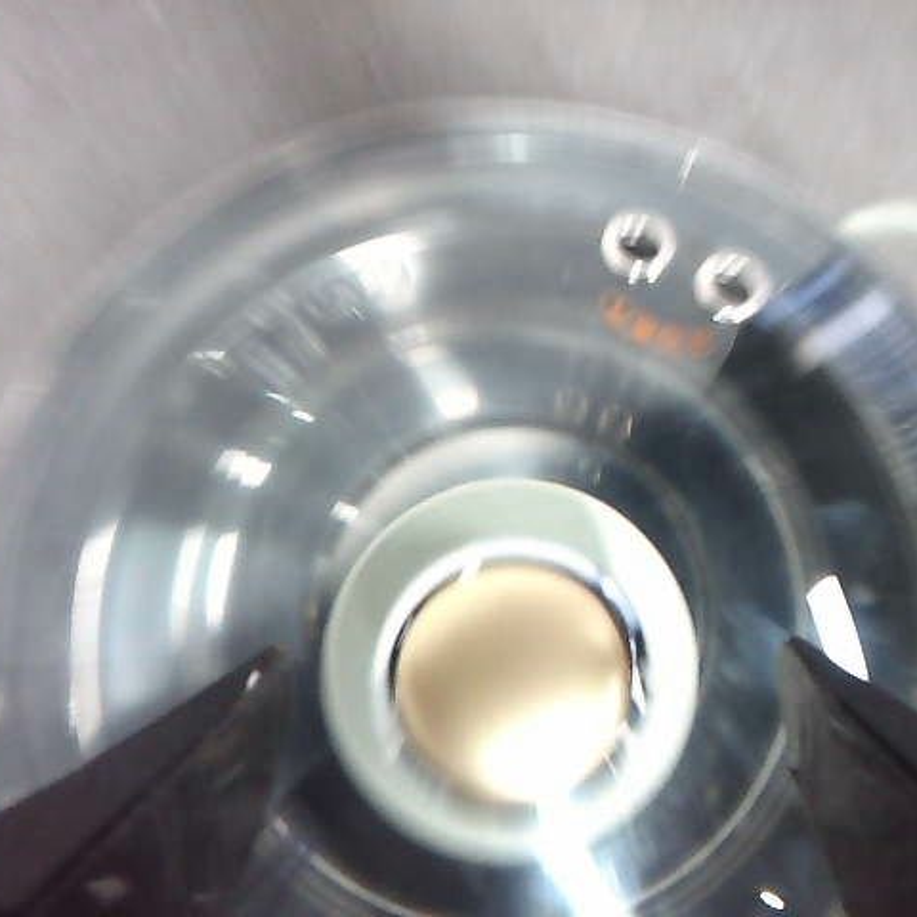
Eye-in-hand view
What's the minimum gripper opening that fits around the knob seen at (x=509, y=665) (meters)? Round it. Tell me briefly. Around 0.04 metres, I'd say.
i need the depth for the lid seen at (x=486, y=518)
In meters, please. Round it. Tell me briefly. Somewhere near 0.15 metres.
